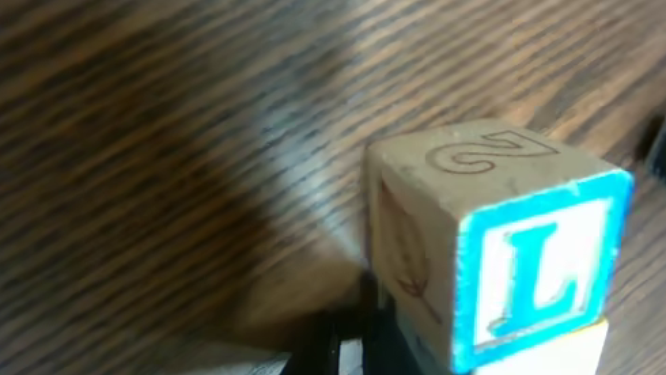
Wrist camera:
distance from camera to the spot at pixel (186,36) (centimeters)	6
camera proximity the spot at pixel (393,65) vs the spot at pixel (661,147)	spot at pixel (393,65)
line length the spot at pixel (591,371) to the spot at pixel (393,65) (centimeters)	7
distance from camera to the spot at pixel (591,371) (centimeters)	8
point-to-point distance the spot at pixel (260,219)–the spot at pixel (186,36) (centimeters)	3
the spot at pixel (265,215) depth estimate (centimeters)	8
